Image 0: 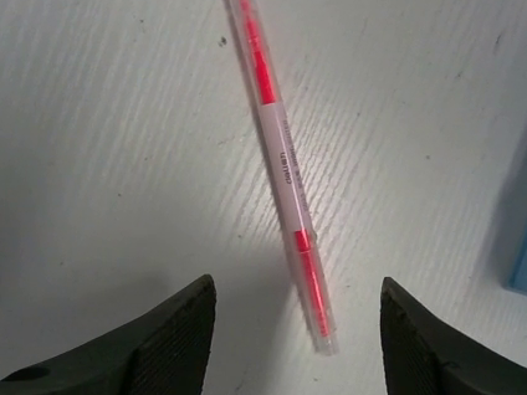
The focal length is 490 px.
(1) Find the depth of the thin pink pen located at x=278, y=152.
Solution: 183 millimetres
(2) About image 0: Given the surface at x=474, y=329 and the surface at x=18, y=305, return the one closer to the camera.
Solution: the surface at x=18, y=305
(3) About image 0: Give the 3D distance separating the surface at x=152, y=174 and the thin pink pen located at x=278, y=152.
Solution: 46 millimetres
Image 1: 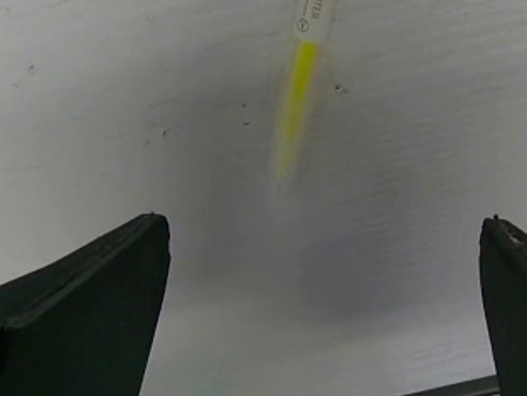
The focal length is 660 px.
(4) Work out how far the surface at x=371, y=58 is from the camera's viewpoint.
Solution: 189 millimetres
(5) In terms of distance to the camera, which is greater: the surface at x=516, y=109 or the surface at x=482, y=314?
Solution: the surface at x=482, y=314
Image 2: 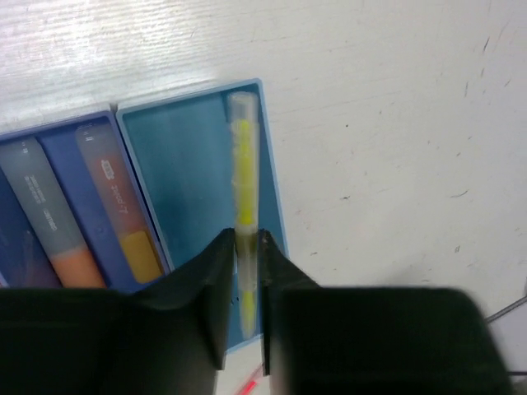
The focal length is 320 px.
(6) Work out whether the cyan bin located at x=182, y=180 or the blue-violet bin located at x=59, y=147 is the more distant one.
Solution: the cyan bin
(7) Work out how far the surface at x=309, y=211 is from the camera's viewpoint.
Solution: 299 millimetres
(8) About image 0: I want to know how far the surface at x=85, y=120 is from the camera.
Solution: 177 millimetres
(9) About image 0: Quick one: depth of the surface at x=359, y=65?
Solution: 196 millimetres
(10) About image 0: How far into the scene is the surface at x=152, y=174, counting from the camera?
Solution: 181 millimetres
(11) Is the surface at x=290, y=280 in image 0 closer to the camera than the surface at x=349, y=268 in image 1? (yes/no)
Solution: yes
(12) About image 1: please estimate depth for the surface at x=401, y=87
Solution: 193 millimetres
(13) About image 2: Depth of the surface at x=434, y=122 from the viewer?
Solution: 323 millimetres
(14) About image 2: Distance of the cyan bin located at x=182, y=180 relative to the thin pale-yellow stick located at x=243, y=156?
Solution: 111 millimetres
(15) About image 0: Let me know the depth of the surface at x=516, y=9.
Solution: 210 millimetres
